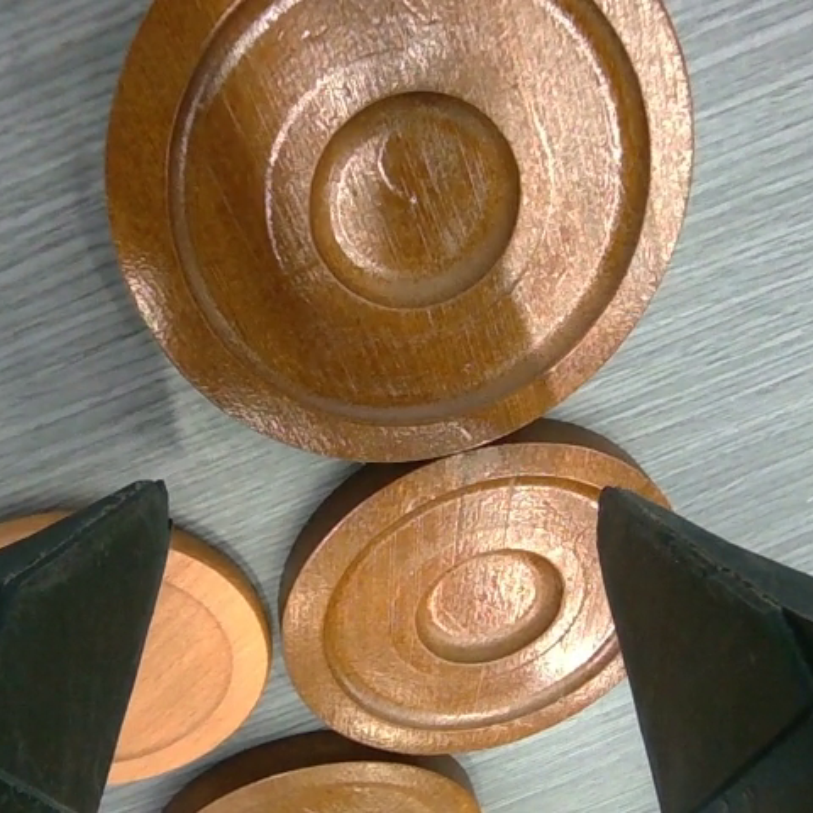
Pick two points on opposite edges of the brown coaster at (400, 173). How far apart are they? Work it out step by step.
Real size ≈ 10.8 cm
Edges: (112, 230), (678, 230)
Size in pixels = 678 − 112 = 566 px
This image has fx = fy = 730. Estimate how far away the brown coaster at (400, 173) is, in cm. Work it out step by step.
Depth = focal length × real size / size in pixels = 730 × 10.8 / 566 = 13.9 cm
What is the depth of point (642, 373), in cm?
17.7
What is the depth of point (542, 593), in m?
0.199
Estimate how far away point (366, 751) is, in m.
0.216
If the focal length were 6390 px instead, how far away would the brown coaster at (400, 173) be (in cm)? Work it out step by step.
Depth = focal length × real size / size in pixels = 6390 × 10.8 / 566 = 121.9 cm
